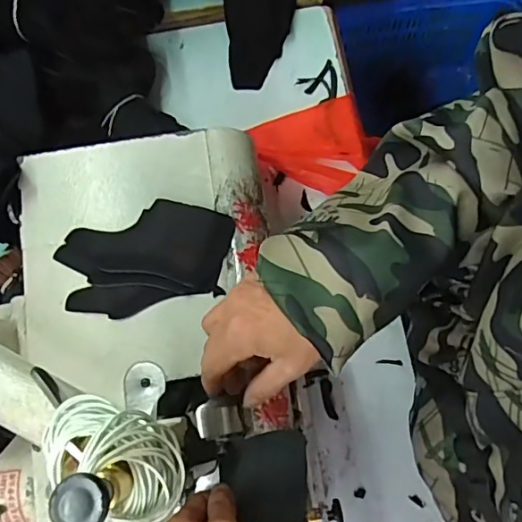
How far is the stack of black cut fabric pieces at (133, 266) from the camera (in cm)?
45.6
